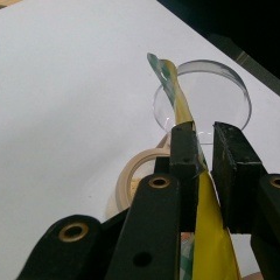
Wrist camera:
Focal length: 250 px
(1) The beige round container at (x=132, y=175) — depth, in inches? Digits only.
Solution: 8.7
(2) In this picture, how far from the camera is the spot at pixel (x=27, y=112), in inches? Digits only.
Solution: 12.9
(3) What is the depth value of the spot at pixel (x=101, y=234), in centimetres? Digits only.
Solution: 6.3
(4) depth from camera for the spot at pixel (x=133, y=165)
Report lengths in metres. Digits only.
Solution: 0.224
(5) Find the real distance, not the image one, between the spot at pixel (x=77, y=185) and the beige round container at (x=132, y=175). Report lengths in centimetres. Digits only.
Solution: 10.3
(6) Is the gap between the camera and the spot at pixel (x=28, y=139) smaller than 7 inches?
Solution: no
